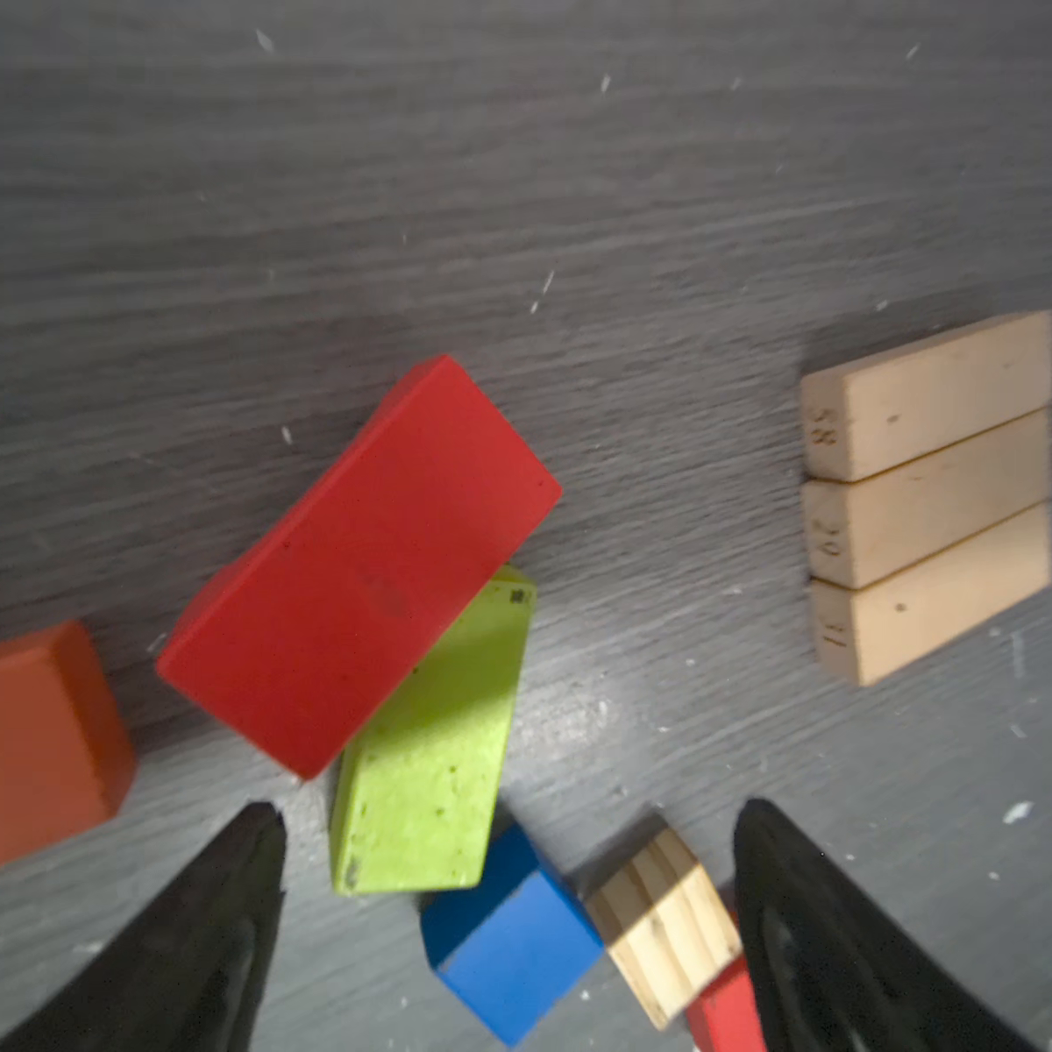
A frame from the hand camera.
Operator: Would a person carrying the lime green plank at x=425, y=757 over to the striped tan cube at x=659, y=914 have to move it toward the right or the left side of the photo?
Robot: right
Operator: Is the striped tan cube at x=659, y=914 too wide to be grasped by fingers that can open only to 4.7 cm? Answer yes or no.
Robot: no
